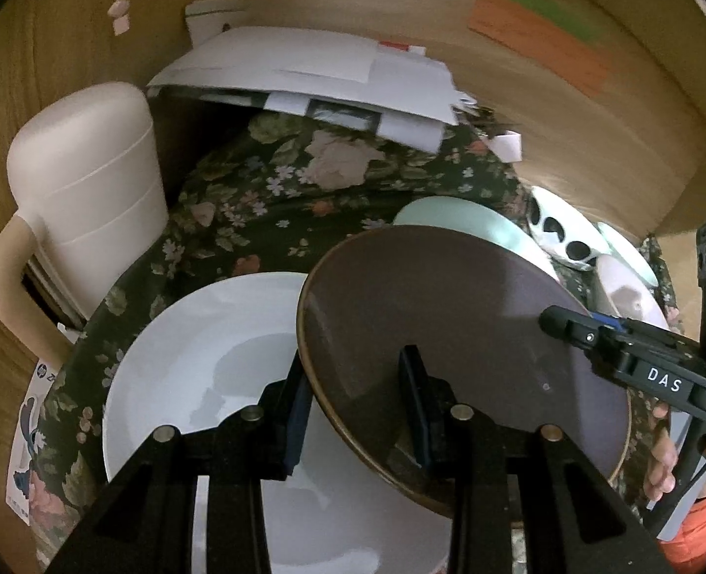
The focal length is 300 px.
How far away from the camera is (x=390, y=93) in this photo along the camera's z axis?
153 mm

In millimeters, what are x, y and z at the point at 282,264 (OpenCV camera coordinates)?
(-52, -17, 215)

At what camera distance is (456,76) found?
279 mm

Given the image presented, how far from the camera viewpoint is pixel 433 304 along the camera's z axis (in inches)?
6.29

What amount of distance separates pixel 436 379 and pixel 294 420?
4.7 centimetres

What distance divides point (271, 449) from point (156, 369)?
0.103m

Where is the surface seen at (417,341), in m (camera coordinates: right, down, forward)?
(0.031, 0.026, 0.141)

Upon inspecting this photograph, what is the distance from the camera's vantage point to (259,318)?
0.171 meters

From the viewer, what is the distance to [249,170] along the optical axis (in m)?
0.220

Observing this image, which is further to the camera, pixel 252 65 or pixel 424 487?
pixel 252 65

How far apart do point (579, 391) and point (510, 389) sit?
0.167 feet

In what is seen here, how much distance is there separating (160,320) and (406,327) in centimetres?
13.3

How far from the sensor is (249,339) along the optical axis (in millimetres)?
165

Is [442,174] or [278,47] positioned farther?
[442,174]

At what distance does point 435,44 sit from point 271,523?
436 mm

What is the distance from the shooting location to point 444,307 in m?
0.161

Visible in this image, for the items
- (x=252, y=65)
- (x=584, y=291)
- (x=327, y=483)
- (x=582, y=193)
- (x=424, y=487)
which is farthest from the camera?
(x=582, y=193)

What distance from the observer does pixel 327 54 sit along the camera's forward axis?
17.1 cm

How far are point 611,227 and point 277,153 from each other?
563mm

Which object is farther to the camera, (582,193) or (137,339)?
(582,193)

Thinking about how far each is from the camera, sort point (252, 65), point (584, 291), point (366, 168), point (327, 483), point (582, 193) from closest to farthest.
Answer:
1. point (327, 483)
2. point (252, 65)
3. point (366, 168)
4. point (584, 291)
5. point (582, 193)

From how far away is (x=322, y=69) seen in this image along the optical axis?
15.7cm

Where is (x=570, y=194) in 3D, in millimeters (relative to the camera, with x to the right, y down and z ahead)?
(345, -144, 369)
